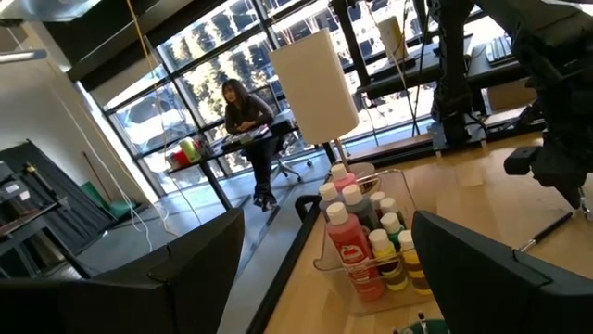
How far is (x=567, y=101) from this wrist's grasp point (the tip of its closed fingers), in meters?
0.45

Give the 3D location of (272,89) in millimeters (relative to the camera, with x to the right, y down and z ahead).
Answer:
(-306, -928, 3467)

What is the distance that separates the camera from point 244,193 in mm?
3630

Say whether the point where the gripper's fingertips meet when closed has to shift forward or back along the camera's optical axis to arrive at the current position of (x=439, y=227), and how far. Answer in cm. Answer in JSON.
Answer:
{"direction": "back", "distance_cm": 2.1}

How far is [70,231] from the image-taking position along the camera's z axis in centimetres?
400.7

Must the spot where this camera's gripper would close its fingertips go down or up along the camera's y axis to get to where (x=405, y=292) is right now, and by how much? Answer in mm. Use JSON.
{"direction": "down", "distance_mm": 169}

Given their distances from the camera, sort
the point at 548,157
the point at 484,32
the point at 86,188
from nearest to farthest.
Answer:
the point at 548,157, the point at 484,32, the point at 86,188

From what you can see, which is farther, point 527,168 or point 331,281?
point 331,281

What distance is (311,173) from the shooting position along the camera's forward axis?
3407 millimetres

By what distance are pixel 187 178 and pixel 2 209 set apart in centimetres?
212.0

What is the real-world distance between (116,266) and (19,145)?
89.33 inches

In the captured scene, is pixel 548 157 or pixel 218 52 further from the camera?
pixel 218 52

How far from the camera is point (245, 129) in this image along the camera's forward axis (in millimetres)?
2788

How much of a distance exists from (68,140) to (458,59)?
514.7 cm

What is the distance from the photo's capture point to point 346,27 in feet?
4.06

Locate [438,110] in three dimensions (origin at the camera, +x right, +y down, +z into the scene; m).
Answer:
(0.353, -0.150, 0.756)

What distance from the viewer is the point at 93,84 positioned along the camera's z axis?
4.25m

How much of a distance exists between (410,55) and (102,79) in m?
4.36

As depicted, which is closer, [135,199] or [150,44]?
[150,44]

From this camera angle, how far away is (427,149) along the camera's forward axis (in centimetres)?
82.0

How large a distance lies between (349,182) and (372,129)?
2910mm

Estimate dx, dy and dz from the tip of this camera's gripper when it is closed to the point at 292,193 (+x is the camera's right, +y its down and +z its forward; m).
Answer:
(-0.084, 0.228, 3.069)

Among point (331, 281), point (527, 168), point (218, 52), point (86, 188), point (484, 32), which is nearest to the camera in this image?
point (527, 168)

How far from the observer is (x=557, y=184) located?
427 mm

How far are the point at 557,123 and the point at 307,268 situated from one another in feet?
1.56

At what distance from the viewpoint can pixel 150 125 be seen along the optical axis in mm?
4386

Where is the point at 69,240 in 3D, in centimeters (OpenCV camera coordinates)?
(-304.6, 93.4, 392.6)
